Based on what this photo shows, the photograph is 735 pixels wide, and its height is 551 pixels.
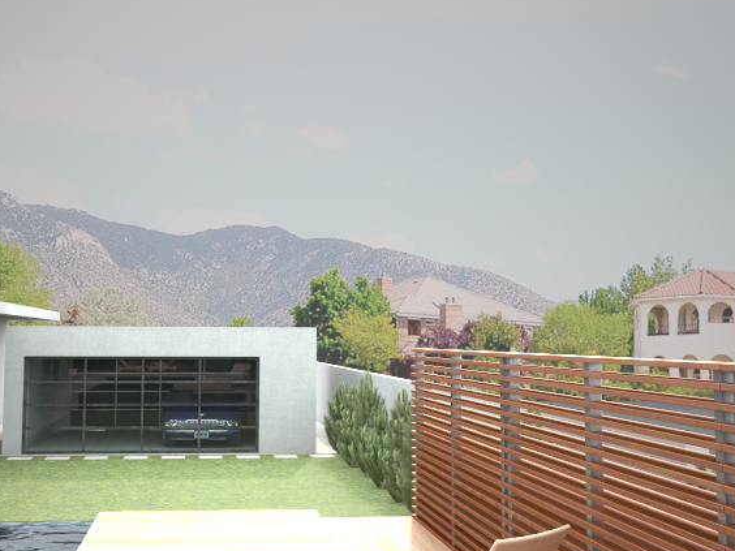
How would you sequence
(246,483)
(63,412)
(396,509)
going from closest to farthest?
(396,509) → (246,483) → (63,412)

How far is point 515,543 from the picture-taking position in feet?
19.7

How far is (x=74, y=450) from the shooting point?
82.4 feet

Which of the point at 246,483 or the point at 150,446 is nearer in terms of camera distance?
the point at 246,483

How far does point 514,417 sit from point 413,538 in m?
3.01

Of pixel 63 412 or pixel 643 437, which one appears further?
pixel 63 412

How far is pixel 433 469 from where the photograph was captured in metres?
11.0

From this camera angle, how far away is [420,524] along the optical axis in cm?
1165

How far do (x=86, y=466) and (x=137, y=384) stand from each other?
10.2 ft

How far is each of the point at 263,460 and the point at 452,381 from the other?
14556 mm

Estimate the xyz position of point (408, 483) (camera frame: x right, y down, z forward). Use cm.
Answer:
(55, 282, 1580)

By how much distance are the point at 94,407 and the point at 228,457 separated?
323 cm

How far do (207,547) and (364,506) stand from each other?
8.61 metres

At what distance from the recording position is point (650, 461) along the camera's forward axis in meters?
5.93

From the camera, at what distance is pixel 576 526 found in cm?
710

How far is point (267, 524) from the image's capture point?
10.0 metres

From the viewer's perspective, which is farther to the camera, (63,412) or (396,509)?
(63,412)

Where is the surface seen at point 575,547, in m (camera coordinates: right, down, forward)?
(1.22, 1.60, 6.92)

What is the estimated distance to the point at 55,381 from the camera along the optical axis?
989 inches

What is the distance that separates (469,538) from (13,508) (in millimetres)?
9336

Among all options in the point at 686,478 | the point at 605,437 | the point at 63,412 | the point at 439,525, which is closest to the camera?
the point at 686,478

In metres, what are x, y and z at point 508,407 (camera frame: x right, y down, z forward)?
(1.03, 0.96, 8.52)

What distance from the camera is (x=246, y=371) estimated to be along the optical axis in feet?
84.5
